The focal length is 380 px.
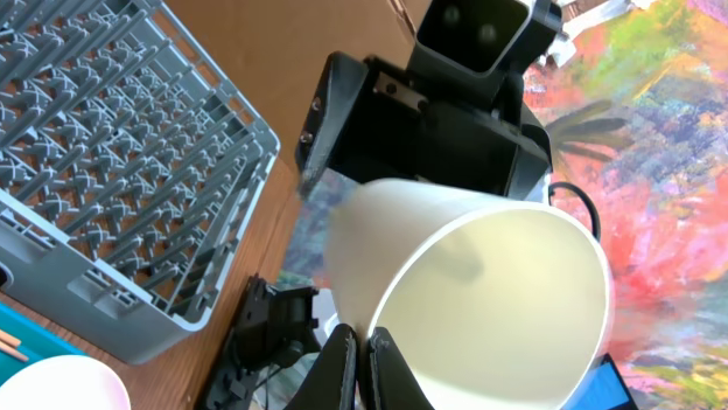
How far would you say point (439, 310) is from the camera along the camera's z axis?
14.2cm

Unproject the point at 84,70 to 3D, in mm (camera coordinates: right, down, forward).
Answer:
(-399, -191, 533)

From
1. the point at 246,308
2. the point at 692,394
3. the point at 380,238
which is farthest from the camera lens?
the point at 692,394

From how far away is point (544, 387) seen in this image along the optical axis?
0.395 feet

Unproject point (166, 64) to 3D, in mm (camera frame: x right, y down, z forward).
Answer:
(-361, -256, 686)

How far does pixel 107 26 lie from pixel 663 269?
1.477m

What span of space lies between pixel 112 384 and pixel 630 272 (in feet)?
4.333

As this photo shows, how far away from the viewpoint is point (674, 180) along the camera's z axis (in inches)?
38.54

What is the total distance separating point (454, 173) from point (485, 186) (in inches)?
0.79

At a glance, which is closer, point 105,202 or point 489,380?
point 489,380

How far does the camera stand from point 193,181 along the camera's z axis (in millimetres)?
627

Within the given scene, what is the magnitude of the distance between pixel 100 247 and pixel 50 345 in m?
0.124

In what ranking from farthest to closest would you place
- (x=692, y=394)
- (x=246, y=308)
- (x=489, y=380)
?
(x=692, y=394), (x=246, y=308), (x=489, y=380)

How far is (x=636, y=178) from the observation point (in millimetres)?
988

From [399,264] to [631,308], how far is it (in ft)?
4.798

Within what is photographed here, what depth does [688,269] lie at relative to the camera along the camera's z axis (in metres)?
1.117

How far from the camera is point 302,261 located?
1153mm

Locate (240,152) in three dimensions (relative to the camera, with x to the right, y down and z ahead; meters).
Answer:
(-0.241, -0.103, 0.740)

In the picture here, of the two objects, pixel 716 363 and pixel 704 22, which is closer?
pixel 704 22

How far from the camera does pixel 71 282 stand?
366 millimetres

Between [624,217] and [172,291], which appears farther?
[624,217]

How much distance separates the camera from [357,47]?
839 mm

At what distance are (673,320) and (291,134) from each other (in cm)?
134.3
